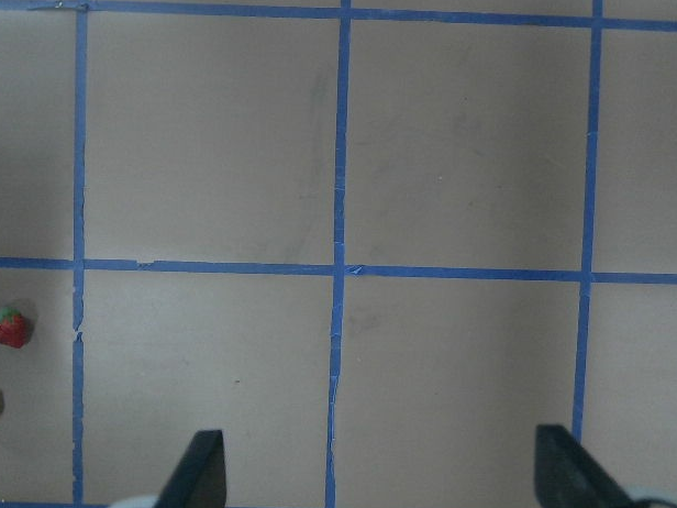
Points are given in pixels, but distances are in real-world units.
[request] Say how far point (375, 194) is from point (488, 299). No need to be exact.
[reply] I get 15 cm.
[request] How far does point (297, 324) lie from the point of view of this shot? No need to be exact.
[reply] 49 cm from the camera.
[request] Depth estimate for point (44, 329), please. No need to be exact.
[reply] Depth: 48 cm.
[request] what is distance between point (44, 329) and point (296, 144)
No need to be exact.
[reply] Around 29 cm, point to point.
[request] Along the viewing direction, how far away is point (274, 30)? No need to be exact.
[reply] The depth is 47 cm.
